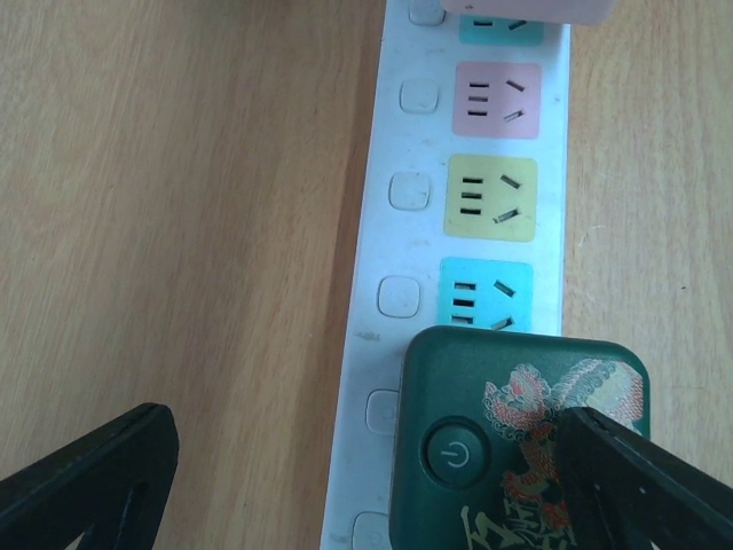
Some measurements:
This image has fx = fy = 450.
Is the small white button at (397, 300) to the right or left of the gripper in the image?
right
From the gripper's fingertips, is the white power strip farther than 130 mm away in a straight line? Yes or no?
no
